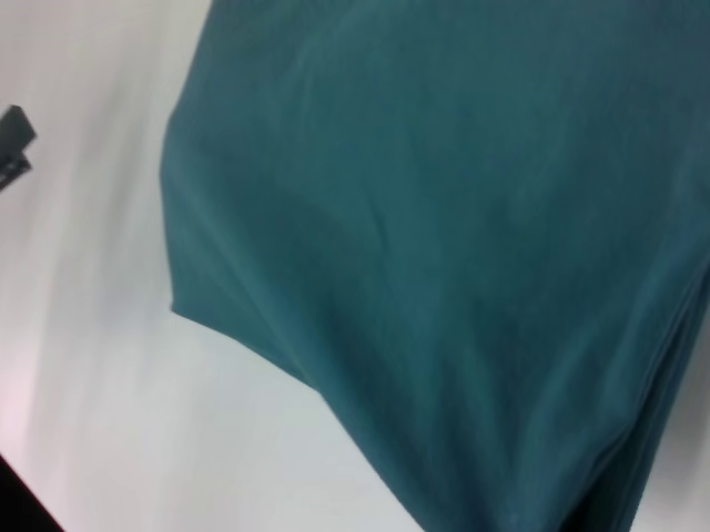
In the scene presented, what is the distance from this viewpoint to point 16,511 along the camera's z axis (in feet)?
2.04

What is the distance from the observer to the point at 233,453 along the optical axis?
0.36m

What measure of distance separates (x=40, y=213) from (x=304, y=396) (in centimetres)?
32.8

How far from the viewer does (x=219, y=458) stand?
14.32 inches

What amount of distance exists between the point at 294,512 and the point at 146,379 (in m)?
0.15

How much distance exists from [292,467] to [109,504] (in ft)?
0.60

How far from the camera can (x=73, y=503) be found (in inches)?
18.51

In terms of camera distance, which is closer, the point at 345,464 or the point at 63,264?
the point at 345,464

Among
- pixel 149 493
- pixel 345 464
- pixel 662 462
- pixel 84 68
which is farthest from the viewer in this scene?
pixel 84 68

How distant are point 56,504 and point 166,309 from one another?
19.5cm

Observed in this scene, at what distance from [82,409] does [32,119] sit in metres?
0.25

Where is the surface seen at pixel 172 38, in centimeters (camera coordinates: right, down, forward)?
(-11.7, -14.4, 42.1)

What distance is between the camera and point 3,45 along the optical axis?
0.61 meters

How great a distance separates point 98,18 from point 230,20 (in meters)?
0.17

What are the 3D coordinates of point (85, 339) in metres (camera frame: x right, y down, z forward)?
(-0.192, 0.049, 0.472)

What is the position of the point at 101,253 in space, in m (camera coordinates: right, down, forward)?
(-0.179, -0.011, 0.465)

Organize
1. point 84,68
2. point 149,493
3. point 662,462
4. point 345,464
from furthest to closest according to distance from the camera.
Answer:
point 84,68 → point 149,493 → point 345,464 → point 662,462

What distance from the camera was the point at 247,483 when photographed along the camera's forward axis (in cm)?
34.7

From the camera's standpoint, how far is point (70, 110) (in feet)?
1.68

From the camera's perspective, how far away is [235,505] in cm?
35.1

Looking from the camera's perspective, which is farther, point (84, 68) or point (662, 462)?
point (84, 68)

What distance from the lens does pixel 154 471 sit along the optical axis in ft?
1.33
